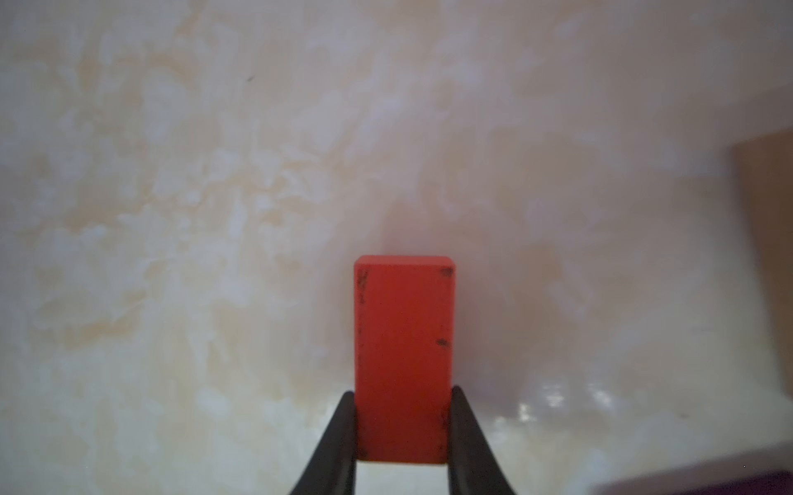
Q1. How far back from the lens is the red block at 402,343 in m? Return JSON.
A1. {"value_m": 0.076}

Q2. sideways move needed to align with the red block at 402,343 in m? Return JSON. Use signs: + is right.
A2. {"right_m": 0.002}

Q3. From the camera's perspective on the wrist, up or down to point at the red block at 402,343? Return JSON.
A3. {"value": "up"}

